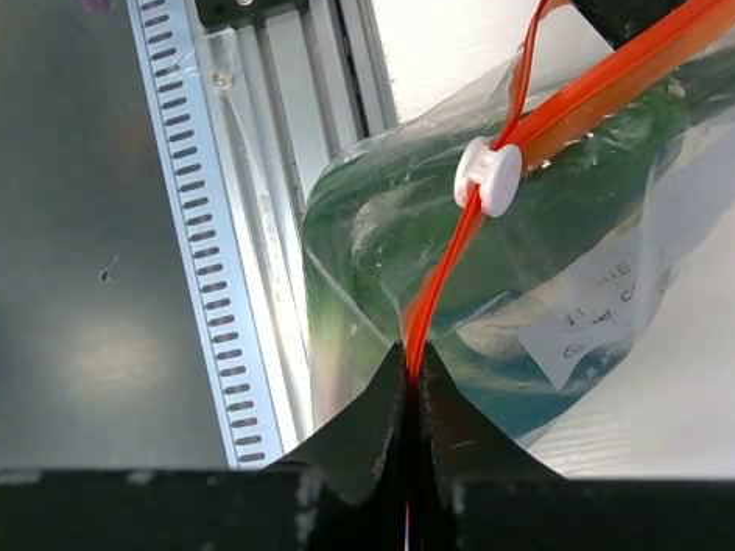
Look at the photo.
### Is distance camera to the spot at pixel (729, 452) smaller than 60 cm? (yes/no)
yes

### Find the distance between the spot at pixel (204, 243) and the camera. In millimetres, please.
403 mm

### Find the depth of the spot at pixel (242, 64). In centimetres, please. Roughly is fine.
40 cm

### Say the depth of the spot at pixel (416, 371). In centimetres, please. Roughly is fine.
13 cm

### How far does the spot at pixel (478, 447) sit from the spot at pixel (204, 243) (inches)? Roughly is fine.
14 in

